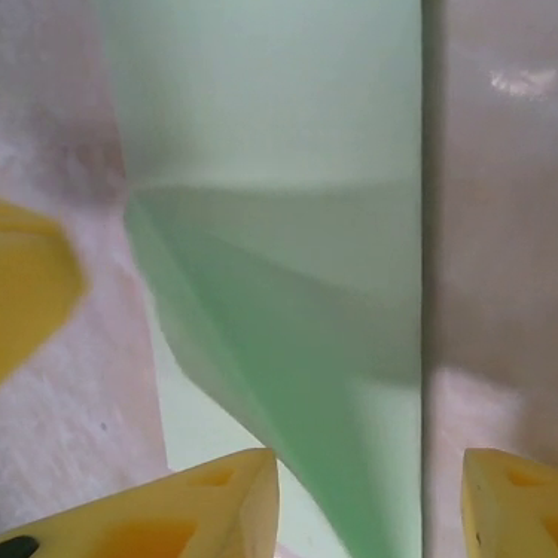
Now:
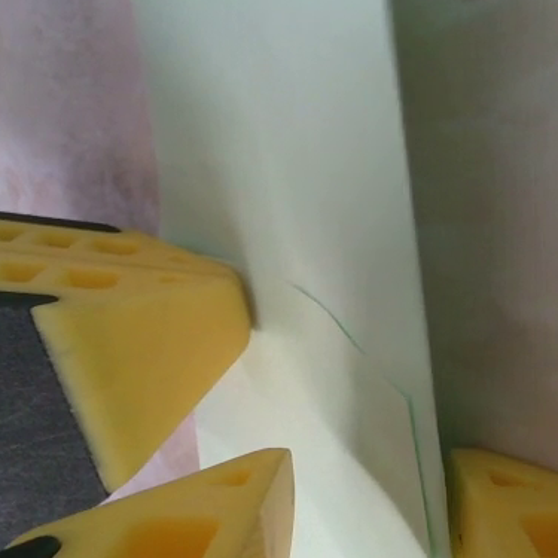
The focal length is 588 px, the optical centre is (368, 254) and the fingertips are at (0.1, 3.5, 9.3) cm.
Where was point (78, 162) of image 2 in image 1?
[39, 139]
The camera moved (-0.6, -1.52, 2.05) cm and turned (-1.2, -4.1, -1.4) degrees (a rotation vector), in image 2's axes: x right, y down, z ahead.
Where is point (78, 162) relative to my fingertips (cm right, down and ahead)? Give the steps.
In image 1: (39, 139)
Lens distortion: small
Without the rotation = (39, 139) rotated by (1.2, 4.1, 1.4) degrees = (94, 123)
Disparity in y = 123 − 162 = -39 px
Pixels from centre = 123 − 254 = -131 px
Depth = (focal length × move down − pixels from centre × move ahead) / disparity = (588 × (-1.52) − (-131) × 2.05) / (-39) = (-893.76 − (-268.55)) / (-39) = -625.21 / (-39) = 16.0 cm
Right of the camera = (x − centre x) × depth / focal length = (78 − 368) × 16.0 / 588 = -7.9 cm
Down from the camera = (y − centre y) × depth / focal length = (162 − 254) × 16.0 / 588 = -2.5 cm
From the fingertips = (right, down, depth) − fingertips = (-7.9, -2.5, 16.0) − (0.1, 3.5, 9.3) = (-8.0, -6.0, 6.7) cm
If I closed now, would that point be between the fingertips? no
